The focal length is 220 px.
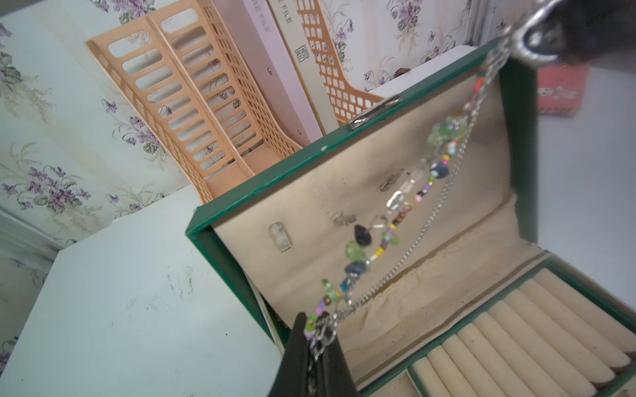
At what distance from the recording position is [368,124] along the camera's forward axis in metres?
0.117

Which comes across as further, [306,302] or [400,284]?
[400,284]

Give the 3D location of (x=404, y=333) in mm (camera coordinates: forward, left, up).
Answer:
(185, -75, -107)

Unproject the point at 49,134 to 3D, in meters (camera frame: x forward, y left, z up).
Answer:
(0.411, 0.487, 0.106)

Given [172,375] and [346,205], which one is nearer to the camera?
[346,205]

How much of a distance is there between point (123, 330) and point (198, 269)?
4.79 inches

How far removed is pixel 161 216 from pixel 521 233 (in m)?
0.576

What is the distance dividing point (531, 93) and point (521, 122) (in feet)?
0.062

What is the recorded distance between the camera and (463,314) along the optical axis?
0.181 meters

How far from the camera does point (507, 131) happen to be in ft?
0.539

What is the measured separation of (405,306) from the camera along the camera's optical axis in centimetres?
18.7

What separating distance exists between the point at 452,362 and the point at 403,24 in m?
0.667

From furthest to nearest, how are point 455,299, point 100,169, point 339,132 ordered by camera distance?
point 100,169 → point 455,299 → point 339,132

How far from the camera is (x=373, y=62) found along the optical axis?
0.581 m

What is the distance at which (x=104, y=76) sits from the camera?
40.3cm

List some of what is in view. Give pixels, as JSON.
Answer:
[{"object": "jewelry chain", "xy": [396, 219]}]

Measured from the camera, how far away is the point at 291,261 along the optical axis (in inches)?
5.58

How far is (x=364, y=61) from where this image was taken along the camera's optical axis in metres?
0.571
